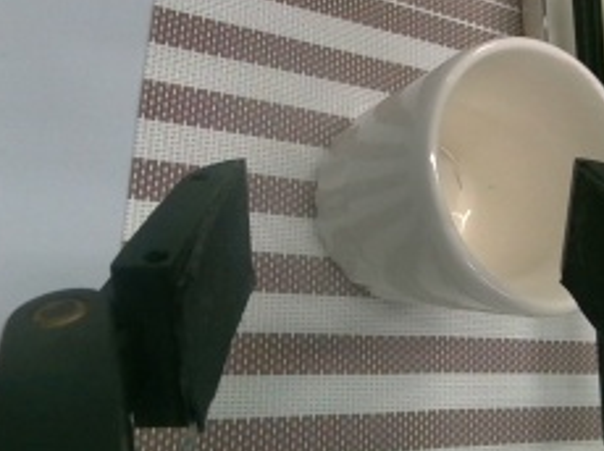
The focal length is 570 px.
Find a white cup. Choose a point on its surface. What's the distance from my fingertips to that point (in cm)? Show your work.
Where the fingertips would meet: pixel (401, 202), depth ~ 11.4 cm
White cup: pixel (481, 137), depth ~ 17.6 cm
Forward = object depth - fingertip depth = 17.6 - 11.4 = 6.2 cm
Right of the fingertips ~ 3.0 cm
Down from the fingertips ~ -1.6 cm
Distance = sqrt(forward**2 + right**2 + down**2) = sqrt(6.2**2 + 3.0**2 + (-1.6)**2) = 7.1 cm
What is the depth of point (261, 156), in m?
0.171
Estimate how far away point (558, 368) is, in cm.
20.4
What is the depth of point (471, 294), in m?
0.123
